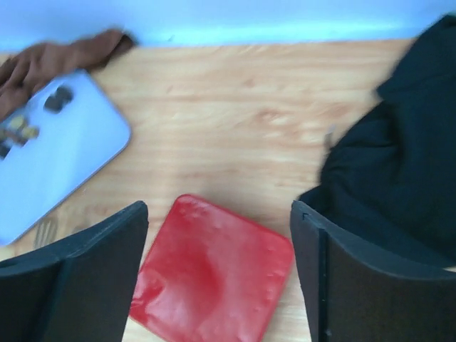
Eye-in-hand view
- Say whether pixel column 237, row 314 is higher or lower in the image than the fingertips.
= Lower
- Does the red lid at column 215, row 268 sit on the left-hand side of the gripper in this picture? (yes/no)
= Yes
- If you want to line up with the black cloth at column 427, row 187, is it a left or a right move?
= right
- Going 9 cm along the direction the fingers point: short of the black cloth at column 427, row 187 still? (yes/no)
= Yes
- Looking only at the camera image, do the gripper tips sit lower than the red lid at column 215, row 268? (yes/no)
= No
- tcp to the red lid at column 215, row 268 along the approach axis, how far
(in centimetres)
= 7.8
